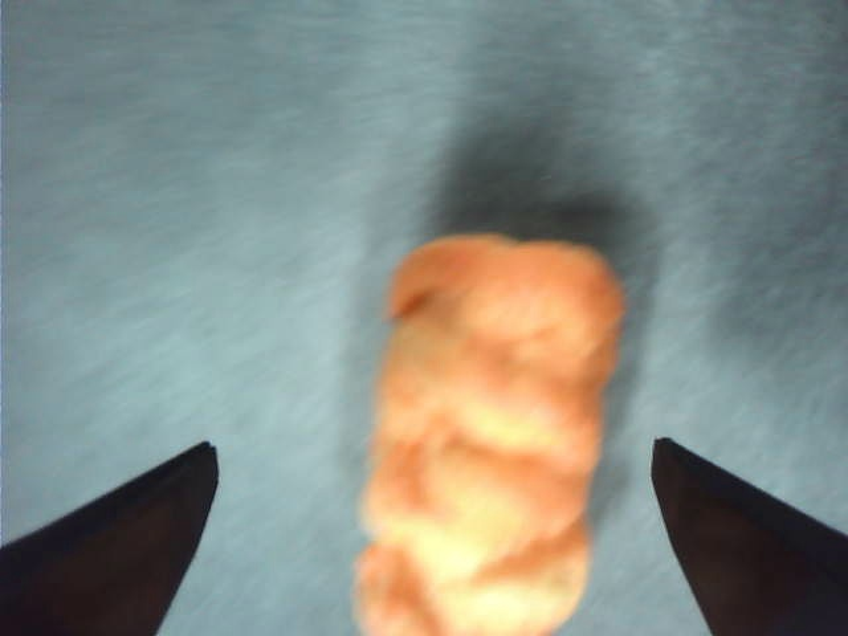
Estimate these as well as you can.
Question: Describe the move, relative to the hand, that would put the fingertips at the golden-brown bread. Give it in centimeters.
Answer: 1.1 cm right, 0.7 cm up and 0.3 cm forward

